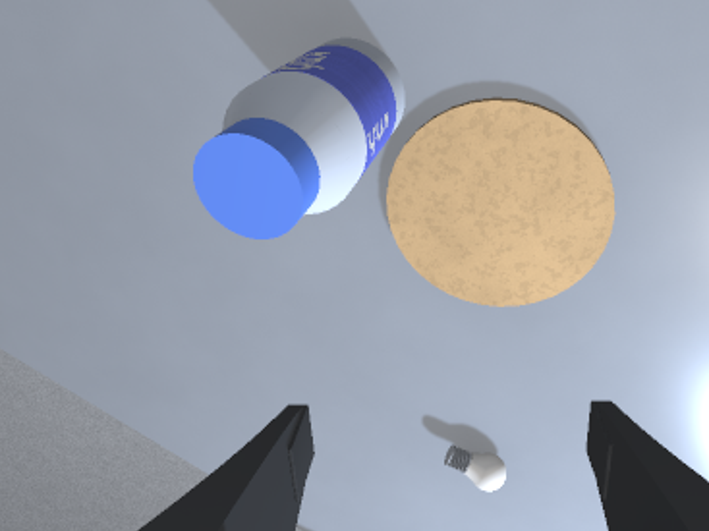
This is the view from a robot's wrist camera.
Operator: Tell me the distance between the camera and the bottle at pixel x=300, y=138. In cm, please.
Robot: Roughly 15.3 centimetres
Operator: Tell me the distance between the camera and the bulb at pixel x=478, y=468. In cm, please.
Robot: Roughly 29.9 centimetres
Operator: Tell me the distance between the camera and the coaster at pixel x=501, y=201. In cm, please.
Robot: Roughly 22.5 centimetres
